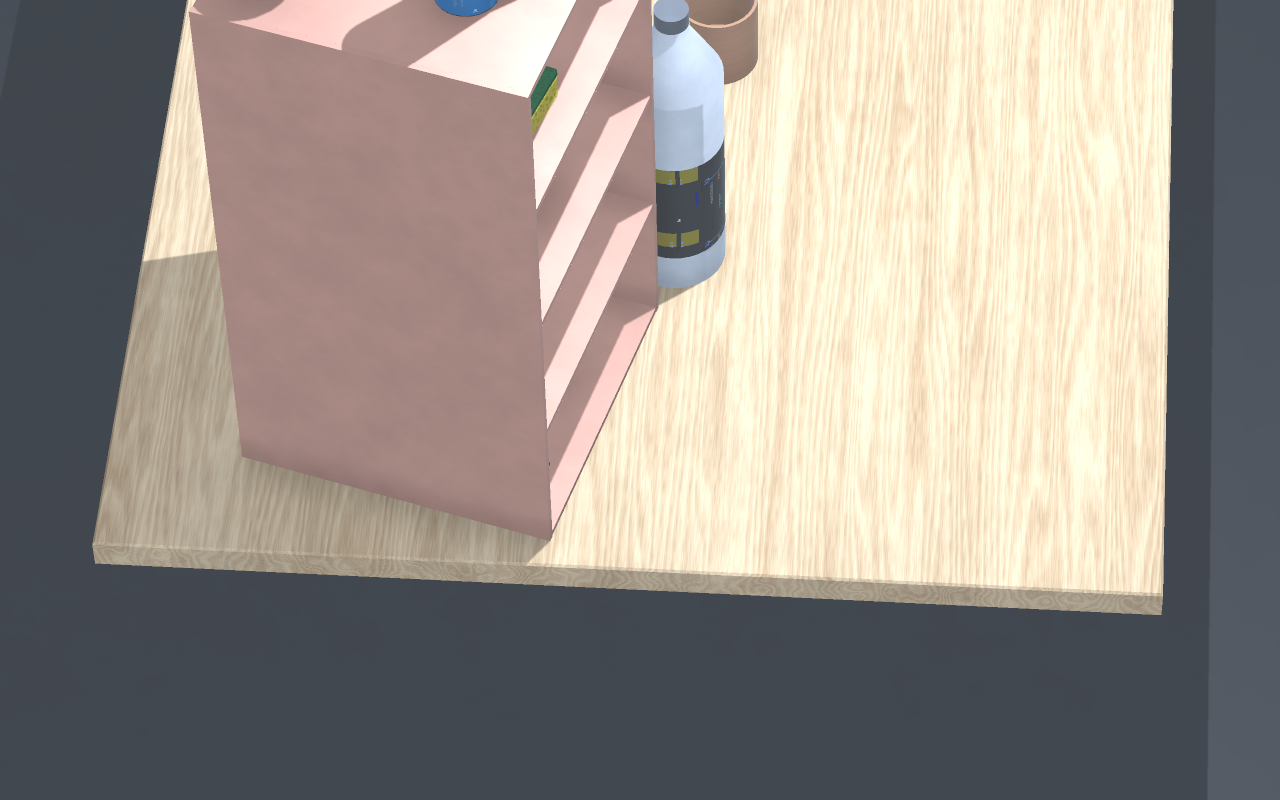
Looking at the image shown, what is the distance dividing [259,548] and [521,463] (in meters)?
0.246

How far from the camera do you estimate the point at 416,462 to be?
15.096ft

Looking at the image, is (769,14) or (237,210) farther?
(769,14)

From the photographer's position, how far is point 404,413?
455.4 centimetres

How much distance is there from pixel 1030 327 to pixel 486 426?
530 mm

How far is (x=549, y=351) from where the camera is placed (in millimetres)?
4566

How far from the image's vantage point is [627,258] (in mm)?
4629

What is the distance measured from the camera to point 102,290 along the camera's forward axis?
18.621 feet

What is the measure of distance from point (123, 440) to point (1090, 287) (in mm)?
857

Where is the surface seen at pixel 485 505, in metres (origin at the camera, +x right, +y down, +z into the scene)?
(-0.131, 0.089, 4.614)

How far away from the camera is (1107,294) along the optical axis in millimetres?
4782

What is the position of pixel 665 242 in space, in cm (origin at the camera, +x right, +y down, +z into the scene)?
(2.2, -13.7, 474.9)

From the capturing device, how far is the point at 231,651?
5.377 m

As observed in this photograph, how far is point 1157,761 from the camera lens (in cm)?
527.3

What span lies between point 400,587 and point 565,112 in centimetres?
115.3

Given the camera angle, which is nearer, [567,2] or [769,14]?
[567,2]

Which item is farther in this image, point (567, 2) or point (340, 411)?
point (340, 411)
